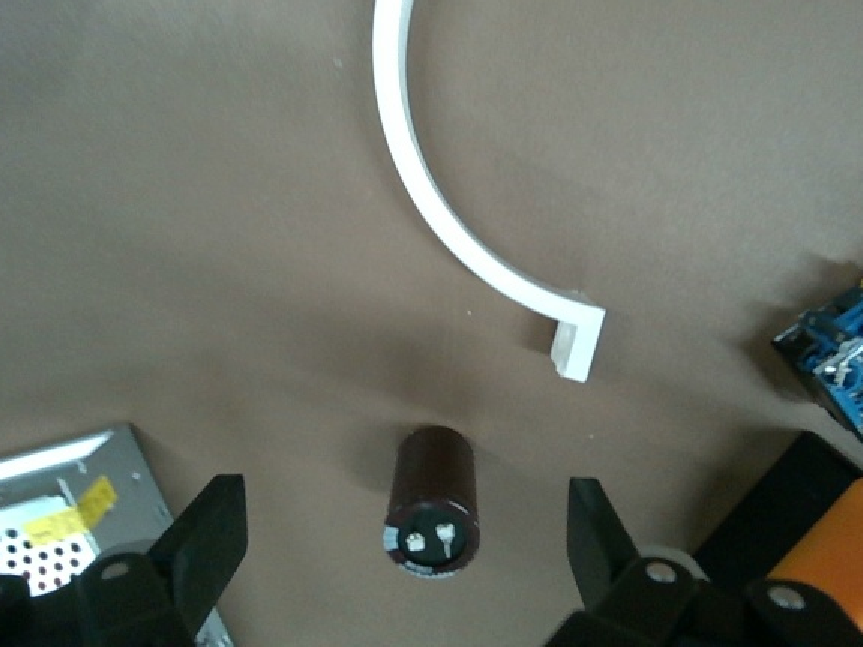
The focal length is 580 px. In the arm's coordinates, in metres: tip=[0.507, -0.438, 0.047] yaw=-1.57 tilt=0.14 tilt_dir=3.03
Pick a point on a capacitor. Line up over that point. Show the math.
Capacitor: at (436, 506)
Where the gripper would land: (412, 467)
Gap right in the image ≈ 0.008 m
Gap up in the image ≈ -0.005 m
Image right, in the arm's axes = (cos(yaw), sin(yaw)) = (cos(-1.57), sin(-1.57)) = (0.001, -1.000)
Image up, in the arm's axes = (-sin(yaw), cos(yaw)) = (1.000, 0.001)
Move = gap right · image right + gap up · image up = 0.008 · (0.001, -1.000) + (-0.005) · (1.000, 0.001) = (-0.005, -0.008) m
New position = tip + move = (0.507, -0.438) + (-0.005, -0.008) = (0.502, -0.446) m
Length of the move = √((-0.005)² + (-0.008)²) = 0.009 m
Lined up to begin with (within 0.02 m)? 0.009 < 0.02, so yes
